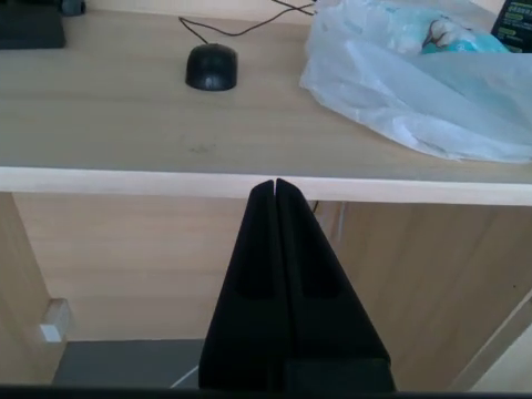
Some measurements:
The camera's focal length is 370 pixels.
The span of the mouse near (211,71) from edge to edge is 5.0 cm.
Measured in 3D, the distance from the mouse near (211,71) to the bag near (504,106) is 24.4 cm.
